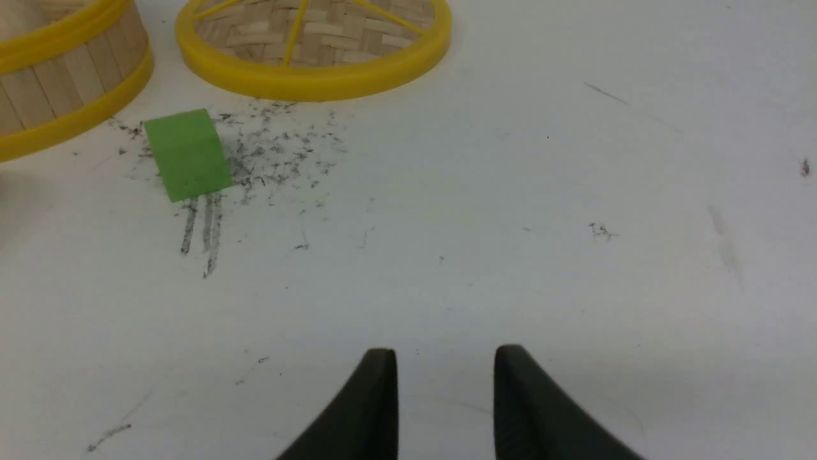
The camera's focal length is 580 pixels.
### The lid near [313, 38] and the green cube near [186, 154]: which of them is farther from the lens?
the lid

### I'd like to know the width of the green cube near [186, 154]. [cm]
3.6 cm

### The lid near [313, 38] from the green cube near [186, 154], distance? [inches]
6.0 in

